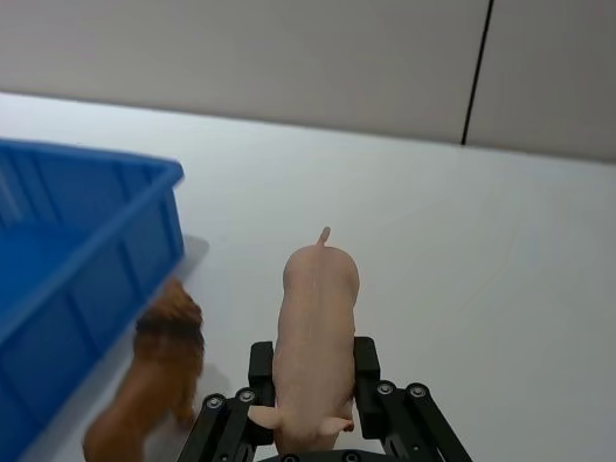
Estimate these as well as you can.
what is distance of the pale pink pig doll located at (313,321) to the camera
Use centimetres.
15.8 cm
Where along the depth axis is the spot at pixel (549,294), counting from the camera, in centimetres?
31.0 cm
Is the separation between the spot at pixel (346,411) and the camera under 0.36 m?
yes
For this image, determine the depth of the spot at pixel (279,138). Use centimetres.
51.4 cm
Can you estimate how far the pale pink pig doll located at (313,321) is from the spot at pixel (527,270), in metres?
0.230 m
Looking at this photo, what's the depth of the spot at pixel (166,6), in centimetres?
50.8 cm
